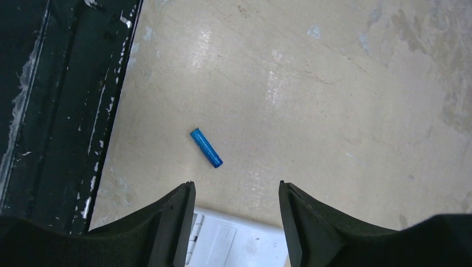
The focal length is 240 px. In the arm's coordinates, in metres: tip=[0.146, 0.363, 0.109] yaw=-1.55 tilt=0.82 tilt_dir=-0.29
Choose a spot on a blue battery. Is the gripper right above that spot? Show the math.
Blue battery: pixel (197, 136)
Spot straight below the gripper: (208, 160)
Offset right in the picture: about -0.011 m
Offset up in the picture: about 0.023 m
Picture right, in the arm's axes = (cos(yaw), sin(yaw)) = (cos(-1.55), sin(-1.55)) = (0.021, -1.000)
Picture up, in the arm's axes = (-sin(yaw), cos(yaw)) = (1.000, 0.021)
Move = offset right * picture right + offset up * picture up = -0.011 * (0.021, -1.000) + 0.023 * (1.000, 0.021) = (0.023, 0.011) m
New position = tip + move = (0.146, 0.363) + (0.023, 0.011) = (0.169, 0.374) m
Distance to move = sqrt(0.023^2 + 0.011^2) = 0.025 m
Lined up (within 0.02 m)? 0.025 >= 0.02, so no
